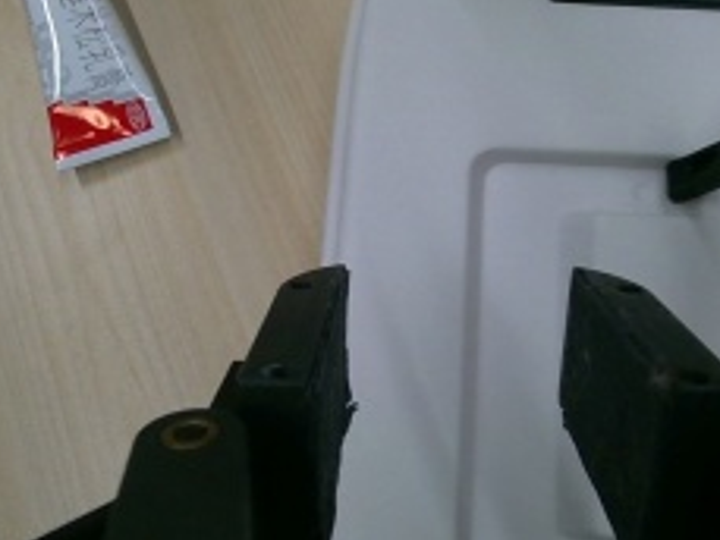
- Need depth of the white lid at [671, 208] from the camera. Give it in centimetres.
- 17.5 centimetres.
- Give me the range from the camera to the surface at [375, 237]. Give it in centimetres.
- 17.6 centimetres.
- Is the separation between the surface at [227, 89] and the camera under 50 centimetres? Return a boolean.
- True
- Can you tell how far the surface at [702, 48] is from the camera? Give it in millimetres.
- 180 millimetres.
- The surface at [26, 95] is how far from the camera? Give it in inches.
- 8.6 inches.
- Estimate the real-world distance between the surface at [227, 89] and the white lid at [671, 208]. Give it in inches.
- 5.3 inches.
